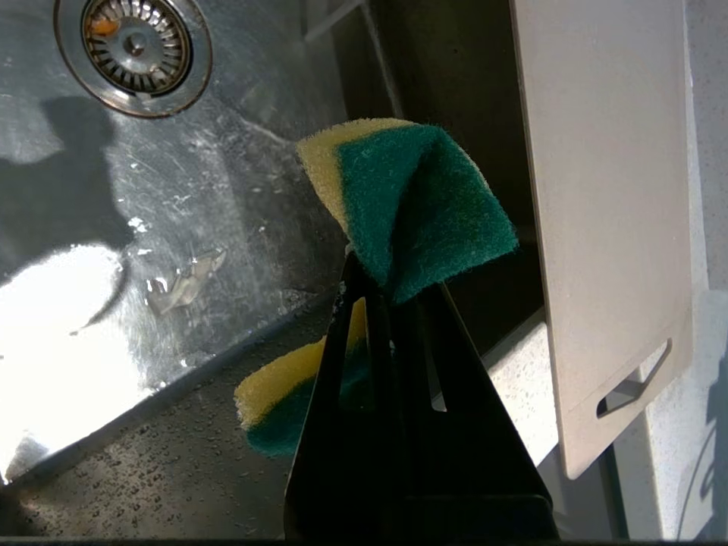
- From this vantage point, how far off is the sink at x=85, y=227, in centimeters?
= 36.8
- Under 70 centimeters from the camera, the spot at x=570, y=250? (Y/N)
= Y
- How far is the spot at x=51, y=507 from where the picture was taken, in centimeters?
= 32.8
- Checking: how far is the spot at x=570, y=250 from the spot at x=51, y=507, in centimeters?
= 40.5
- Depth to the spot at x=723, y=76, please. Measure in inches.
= 17.2
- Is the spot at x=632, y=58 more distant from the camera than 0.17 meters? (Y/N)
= Y
